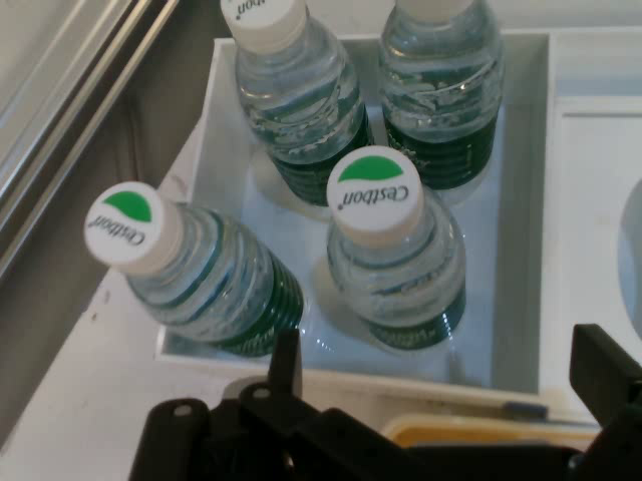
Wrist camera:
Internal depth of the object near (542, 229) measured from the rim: 0.077 meters
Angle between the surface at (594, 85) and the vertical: 24 degrees
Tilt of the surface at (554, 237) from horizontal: 15 degrees
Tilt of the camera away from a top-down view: 23 degrees
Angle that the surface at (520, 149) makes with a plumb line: 83 degrees
